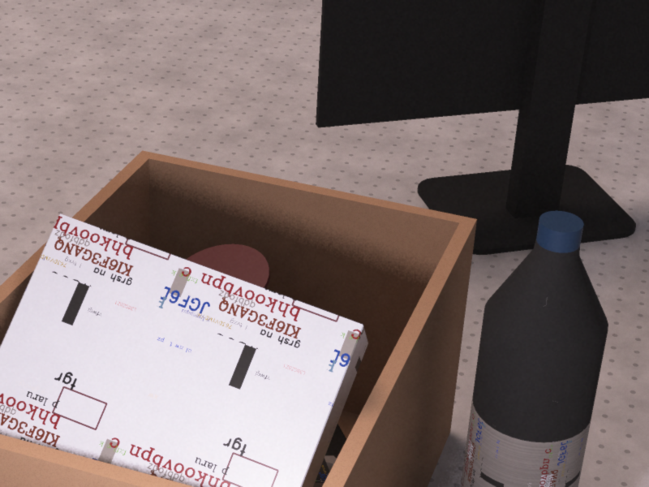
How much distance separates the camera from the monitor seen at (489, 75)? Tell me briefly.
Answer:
Roughly 146.3 cm from the viewpoint.
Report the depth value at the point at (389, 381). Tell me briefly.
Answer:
90.3 cm, roughly.
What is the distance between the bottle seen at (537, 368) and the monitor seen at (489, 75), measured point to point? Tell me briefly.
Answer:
60.0 cm or so.
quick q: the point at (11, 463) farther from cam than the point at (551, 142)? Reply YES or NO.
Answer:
NO
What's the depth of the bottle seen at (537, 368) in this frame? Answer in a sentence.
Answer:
I'd say 92.7 cm.
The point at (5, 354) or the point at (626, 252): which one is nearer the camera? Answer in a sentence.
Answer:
That's the point at (5, 354).
